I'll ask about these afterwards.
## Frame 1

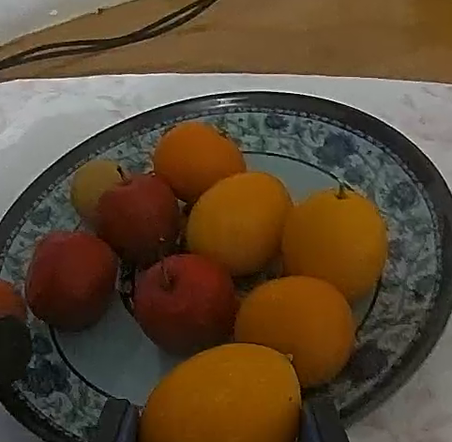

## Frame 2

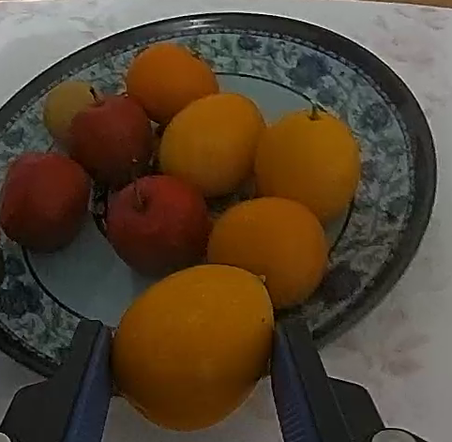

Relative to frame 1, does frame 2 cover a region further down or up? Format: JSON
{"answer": "down"}
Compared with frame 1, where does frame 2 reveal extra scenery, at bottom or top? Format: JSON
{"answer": "bottom"}
